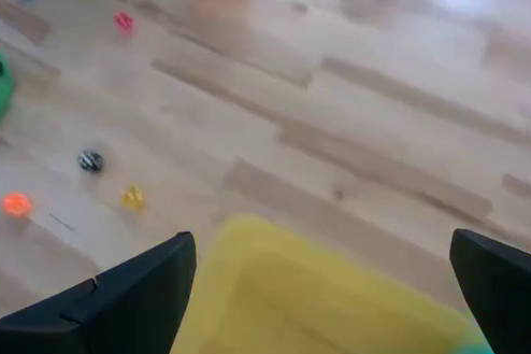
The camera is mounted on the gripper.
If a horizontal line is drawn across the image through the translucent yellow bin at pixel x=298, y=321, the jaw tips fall above it.
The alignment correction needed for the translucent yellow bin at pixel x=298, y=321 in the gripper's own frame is 0.5 inches to the left and 5.0 inches down.
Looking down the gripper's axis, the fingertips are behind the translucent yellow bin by 4.5 inches.
